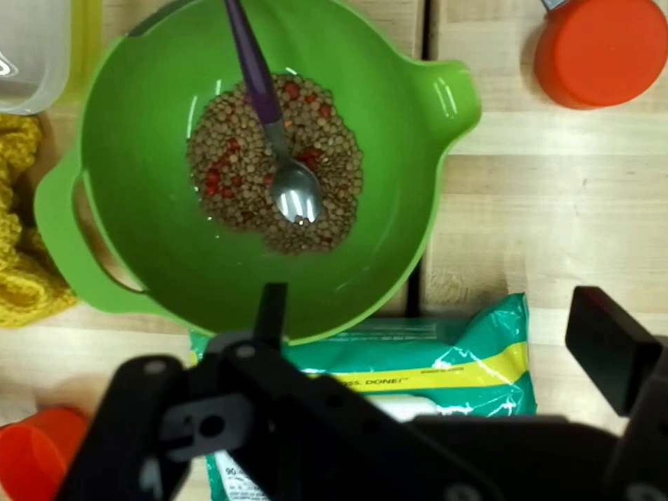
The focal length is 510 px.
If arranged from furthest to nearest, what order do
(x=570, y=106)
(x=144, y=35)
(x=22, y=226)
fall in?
1. (x=22, y=226)
2. (x=570, y=106)
3. (x=144, y=35)

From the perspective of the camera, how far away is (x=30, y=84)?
34.9cm

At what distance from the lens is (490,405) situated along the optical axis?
0.32 m

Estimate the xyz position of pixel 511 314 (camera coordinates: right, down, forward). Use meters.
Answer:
(0.112, 0.040, 0.321)

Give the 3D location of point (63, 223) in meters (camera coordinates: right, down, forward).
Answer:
(-0.149, -0.015, 0.283)

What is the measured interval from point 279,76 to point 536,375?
0.892ft

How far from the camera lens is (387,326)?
34.4 centimetres

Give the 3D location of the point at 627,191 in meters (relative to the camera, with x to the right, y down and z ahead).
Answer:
(0.187, -0.038, 0.325)

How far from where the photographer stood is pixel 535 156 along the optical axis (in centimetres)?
32.5

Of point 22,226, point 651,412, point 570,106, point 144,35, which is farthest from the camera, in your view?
point 22,226

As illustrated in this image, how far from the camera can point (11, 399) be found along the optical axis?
1.394 feet

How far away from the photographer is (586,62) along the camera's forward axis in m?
0.27

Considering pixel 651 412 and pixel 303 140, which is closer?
pixel 651 412

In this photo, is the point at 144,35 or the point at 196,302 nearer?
the point at 144,35

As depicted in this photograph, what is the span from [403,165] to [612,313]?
7.08 inches

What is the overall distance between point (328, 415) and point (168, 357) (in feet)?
0.14

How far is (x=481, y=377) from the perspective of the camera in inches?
12.46

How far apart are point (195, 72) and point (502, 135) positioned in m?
0.19

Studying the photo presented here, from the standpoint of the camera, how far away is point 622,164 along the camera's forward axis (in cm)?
32.0

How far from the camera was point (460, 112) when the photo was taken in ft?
0.82

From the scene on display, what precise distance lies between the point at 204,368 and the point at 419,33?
0.884 feet

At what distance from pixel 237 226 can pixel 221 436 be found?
24.0 centimetres

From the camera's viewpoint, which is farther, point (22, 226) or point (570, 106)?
point (22, 226)
